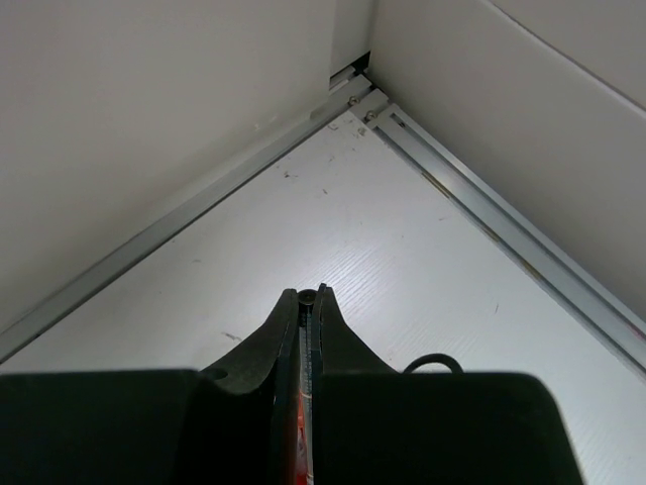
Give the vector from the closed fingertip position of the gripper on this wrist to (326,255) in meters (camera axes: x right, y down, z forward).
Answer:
(0.007, -0.009, 0.256)

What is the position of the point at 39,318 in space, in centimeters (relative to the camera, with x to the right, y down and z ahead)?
(-26.7, 6.9, 36.9)

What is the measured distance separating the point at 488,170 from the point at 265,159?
25.4cm

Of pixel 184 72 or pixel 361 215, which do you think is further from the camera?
pixel 361 215

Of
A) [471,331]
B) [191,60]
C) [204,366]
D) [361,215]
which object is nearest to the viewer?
[191,60]

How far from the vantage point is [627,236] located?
37.4 cm

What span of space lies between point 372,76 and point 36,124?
38.7 cm

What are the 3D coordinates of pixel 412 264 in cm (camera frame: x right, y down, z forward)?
(8.9, 1.9, 40.7)

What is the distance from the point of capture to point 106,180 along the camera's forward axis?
327 mm

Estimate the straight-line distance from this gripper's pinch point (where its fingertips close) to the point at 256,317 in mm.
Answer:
243

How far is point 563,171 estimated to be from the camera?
1.264ft

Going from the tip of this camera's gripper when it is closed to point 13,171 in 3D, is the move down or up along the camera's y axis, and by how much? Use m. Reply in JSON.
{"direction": "up", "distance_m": 0.068}

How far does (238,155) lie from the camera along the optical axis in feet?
1.432

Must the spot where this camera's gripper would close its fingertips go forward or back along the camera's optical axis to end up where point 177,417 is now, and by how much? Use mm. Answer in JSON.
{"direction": "back", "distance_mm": 118}

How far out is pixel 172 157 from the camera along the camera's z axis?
0.363 metres

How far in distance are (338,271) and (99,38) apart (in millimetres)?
267

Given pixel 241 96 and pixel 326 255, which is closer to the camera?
pixel 241 96

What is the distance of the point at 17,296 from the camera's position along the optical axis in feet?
1.153

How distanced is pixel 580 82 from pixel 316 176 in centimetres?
25.3

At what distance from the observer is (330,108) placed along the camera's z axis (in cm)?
47.8

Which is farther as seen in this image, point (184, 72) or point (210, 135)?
point (210, 135)

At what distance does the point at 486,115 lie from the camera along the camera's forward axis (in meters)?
0.414

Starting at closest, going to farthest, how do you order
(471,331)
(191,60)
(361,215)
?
(191,60), (471,331), (361,215)

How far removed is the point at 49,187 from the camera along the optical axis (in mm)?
290

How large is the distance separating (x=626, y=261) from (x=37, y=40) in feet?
1.646

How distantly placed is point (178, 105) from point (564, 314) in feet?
1.342

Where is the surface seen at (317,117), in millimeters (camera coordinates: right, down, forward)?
(-9, -151, 471)
